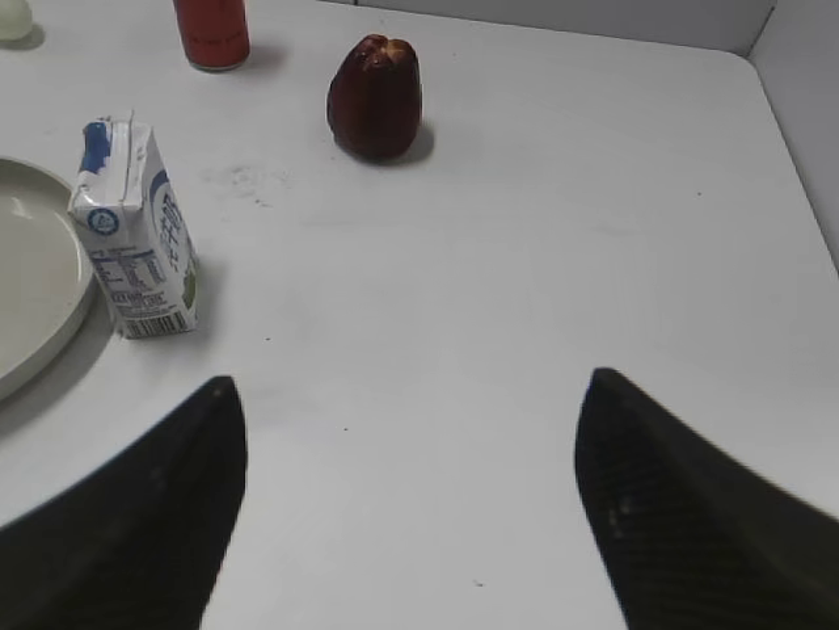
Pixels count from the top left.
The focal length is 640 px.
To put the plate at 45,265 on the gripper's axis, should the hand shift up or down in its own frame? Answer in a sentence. In the tool frame, pointing straight at the plate at 45,265 requires the gripper to move down.
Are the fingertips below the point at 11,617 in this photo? No.
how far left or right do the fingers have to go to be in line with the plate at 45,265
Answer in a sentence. The left-right offset of the plate at 45,265 with respect to the end effector is 21.6 cm to the left.
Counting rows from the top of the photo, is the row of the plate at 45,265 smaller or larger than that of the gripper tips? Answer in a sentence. The row number is smaller for the plate at 45,265.
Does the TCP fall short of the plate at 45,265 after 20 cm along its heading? yes
